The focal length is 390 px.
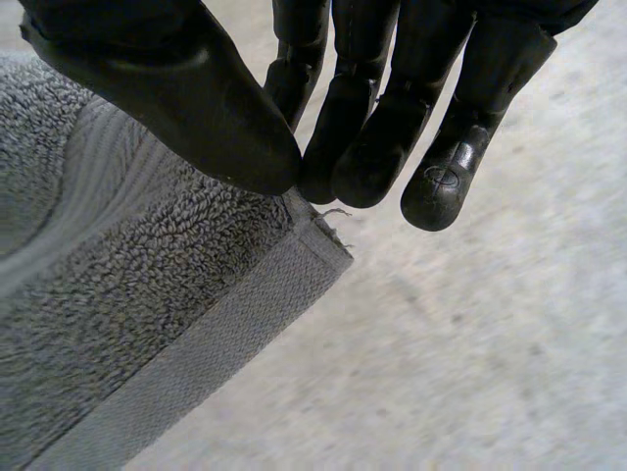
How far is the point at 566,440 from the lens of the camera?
46.9 cm

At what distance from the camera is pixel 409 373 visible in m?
0.489

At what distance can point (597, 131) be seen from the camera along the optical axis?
56.8 cm

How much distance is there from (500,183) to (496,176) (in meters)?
0.013

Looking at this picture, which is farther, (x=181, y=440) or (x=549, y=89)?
(x=549, y=89)

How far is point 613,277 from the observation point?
0.516m

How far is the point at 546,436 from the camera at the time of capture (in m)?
0.470

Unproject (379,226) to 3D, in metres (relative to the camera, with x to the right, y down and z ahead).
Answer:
(0.097, -0.008, 0.538)

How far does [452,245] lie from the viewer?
1.745 ft

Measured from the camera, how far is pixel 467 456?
0.464m

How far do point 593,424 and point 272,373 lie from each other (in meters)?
0.402

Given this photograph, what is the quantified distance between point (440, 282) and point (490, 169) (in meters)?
0.184

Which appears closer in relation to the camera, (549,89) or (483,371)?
(483,371)

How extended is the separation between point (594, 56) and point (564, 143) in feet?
0.546

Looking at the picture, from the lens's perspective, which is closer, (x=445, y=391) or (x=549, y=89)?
(x=445, y=391)

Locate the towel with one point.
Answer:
[127,294]

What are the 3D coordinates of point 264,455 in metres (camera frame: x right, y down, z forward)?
(-0.056, 0.270, 0.463)

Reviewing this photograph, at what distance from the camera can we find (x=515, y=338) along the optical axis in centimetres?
49.9
